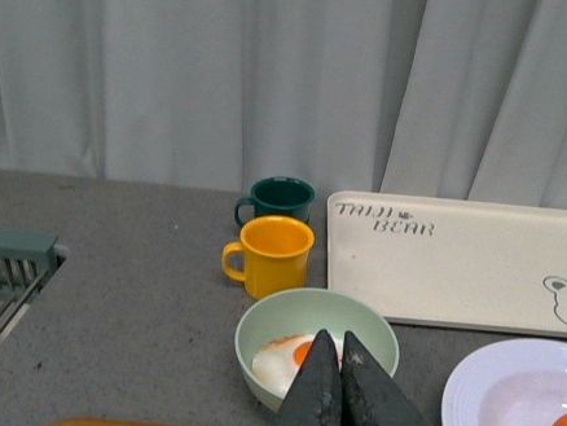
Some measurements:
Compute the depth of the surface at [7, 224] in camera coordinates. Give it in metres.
The depth is 0.668 metres.
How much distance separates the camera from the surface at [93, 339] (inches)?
Depth: 19.1 inches.
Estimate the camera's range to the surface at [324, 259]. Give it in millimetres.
The surface at [324, 259] sits about 632 millimetres away.
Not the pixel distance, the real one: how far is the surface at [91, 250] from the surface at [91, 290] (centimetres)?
Looks like 8.3 centimetres.
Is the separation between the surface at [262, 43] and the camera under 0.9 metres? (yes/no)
Yes
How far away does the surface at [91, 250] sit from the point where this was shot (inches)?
24.5 inches or so.
